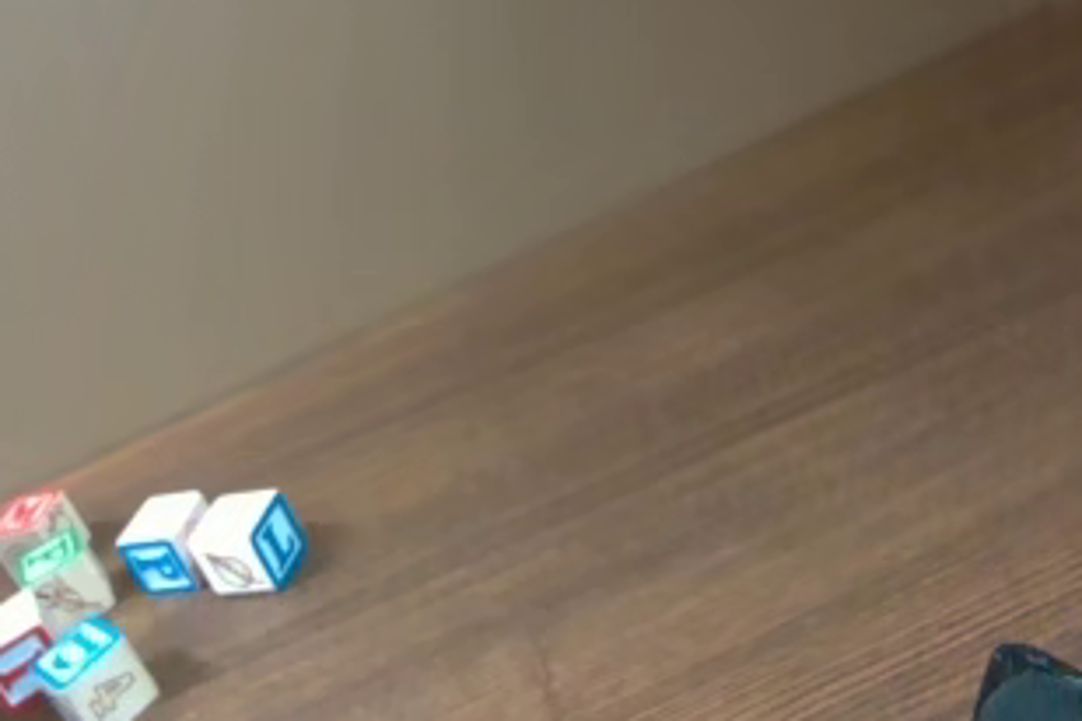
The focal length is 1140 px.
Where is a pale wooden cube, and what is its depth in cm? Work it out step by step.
Pixel: (96, 680)
Edges: (61, 710), (130, 651)
Apparent size = sqrt((130 - 61)**2 + (710 - 651)**2) = 91 px
True size ~ 3.1 cm
Distance from the camera = focal length * true size / apparent size = 1140 * 3.1 / 91 = 38.8 cm
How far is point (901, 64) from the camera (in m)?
0.675
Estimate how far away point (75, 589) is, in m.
0.487
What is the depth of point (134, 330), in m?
0.624
